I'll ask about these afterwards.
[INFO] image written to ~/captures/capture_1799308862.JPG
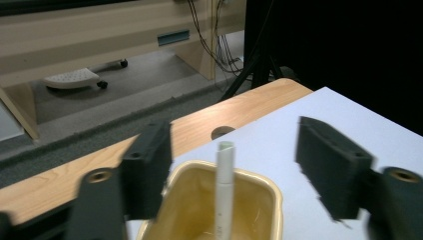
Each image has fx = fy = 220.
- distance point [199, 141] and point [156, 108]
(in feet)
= 3.7
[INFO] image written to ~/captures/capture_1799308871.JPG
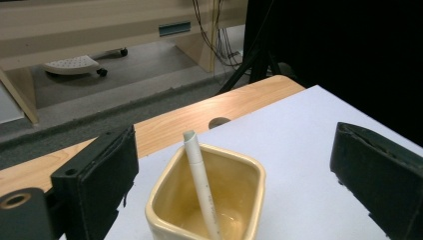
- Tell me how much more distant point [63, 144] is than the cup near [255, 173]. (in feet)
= 3.1
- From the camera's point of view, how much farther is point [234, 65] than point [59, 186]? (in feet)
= 5.8
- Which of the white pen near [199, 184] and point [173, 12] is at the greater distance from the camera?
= point [173, 12]
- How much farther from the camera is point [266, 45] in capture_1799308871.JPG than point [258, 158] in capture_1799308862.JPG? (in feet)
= 3.4
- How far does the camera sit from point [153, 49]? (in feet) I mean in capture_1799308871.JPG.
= 6.5
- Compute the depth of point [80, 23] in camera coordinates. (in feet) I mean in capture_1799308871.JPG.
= 3.5
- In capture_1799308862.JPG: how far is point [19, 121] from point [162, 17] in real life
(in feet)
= 3.1
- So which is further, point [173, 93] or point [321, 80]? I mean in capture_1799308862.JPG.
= point [173, 93]
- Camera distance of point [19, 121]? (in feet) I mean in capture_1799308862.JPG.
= 3.6
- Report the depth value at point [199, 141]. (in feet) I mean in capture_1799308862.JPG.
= 1.2
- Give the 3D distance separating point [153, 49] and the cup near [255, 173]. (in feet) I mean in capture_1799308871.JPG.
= 6.6
